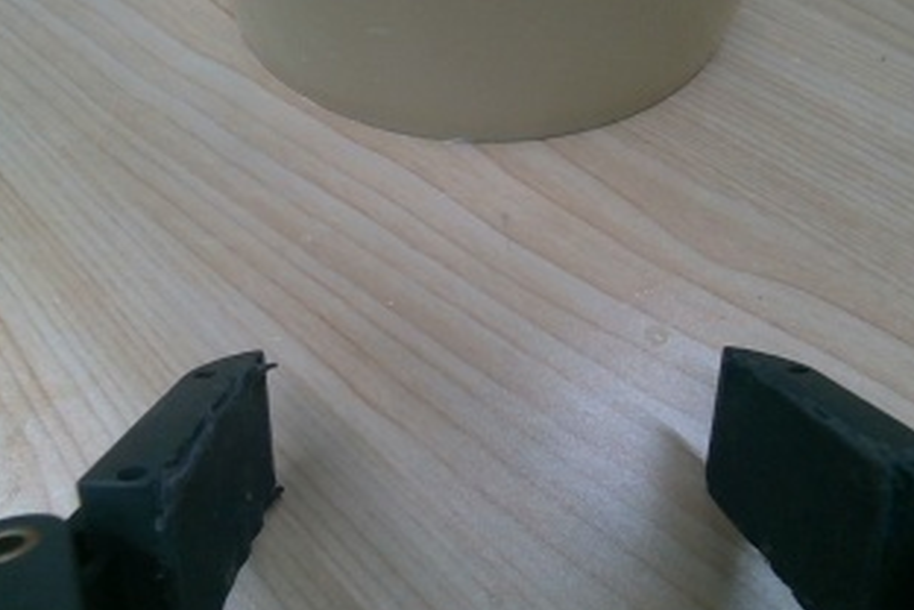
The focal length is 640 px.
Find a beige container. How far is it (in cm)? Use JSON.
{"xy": [455, 65], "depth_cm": 12.6}
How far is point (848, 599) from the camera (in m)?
0.07
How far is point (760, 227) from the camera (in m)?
0.13
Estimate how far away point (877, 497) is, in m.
0.06
